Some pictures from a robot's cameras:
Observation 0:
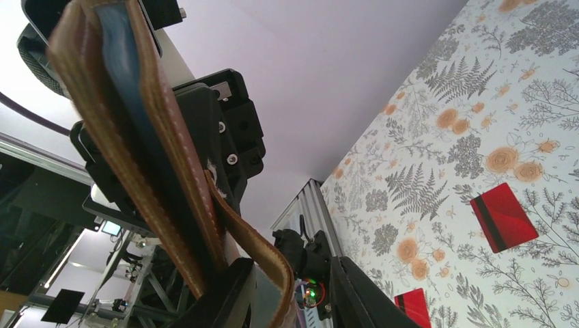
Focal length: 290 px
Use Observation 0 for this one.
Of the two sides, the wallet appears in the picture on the left.
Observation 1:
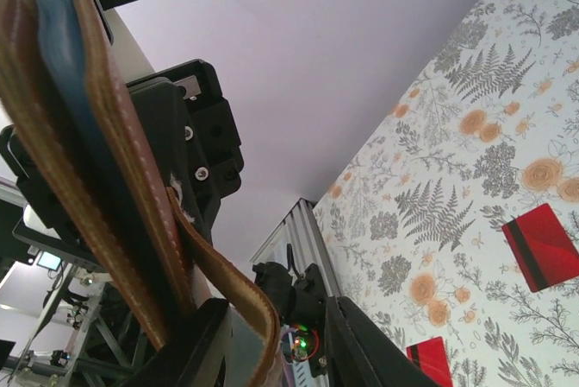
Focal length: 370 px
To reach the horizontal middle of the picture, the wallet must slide right.
